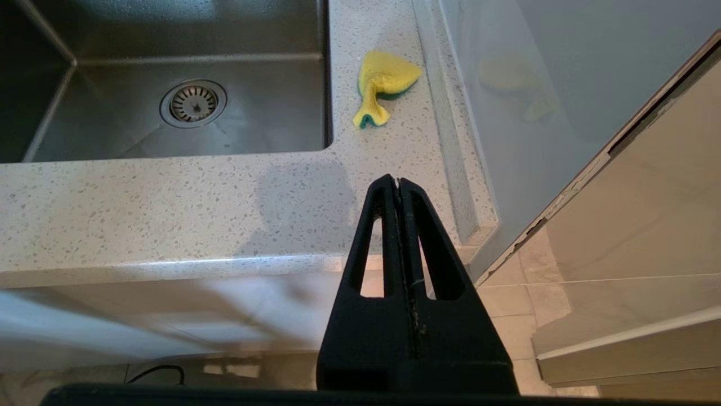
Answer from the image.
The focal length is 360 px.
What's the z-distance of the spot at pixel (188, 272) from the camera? 11.9 in
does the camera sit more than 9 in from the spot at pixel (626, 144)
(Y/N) N
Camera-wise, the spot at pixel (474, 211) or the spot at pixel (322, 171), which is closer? the spot at pixel (474, 211)
